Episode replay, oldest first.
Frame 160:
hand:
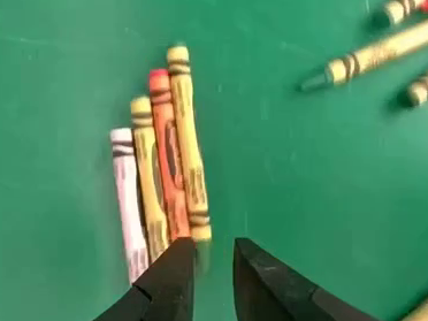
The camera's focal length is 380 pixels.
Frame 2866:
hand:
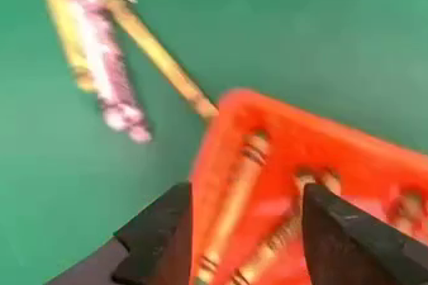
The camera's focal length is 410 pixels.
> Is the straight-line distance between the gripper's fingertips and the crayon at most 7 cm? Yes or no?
no
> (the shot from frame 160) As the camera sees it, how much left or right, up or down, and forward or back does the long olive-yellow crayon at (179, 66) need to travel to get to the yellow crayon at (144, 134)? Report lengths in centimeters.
1.4 cm to the left, 2.7 cm down, 0.0 cm back
